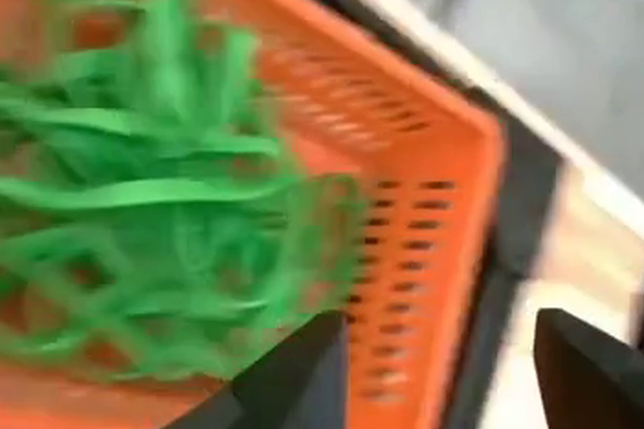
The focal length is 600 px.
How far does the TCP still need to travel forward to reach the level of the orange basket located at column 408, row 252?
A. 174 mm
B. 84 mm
B.

